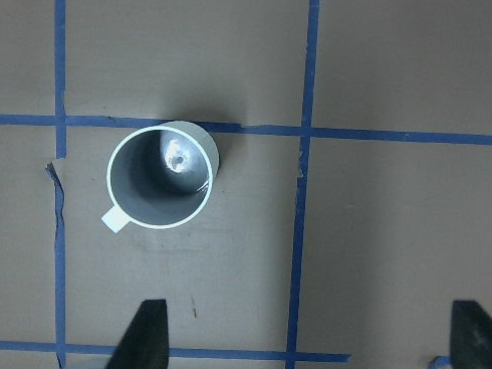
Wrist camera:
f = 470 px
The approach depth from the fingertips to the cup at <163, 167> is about 304 mm.
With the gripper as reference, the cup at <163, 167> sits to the left.
